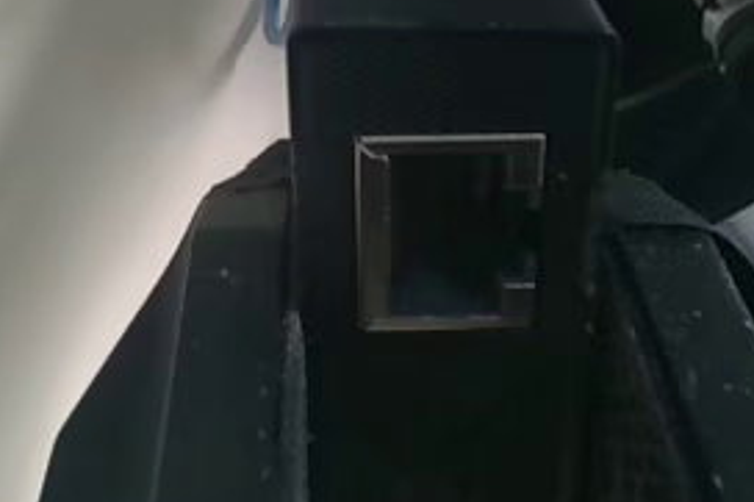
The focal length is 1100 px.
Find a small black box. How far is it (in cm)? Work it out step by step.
Location: (450, 45)
Edges: (295, 270), (589, 270)
Size in pixels = 589 - 295 = 294 px
Actual size ≈ 1.9 cm
Distance from the camera = focal length · actual size / size in pixels = 1100 · 1.9 / 294 = 7.1 cm
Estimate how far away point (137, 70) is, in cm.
29.3
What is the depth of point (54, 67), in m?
0.276
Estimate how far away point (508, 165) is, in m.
0.071
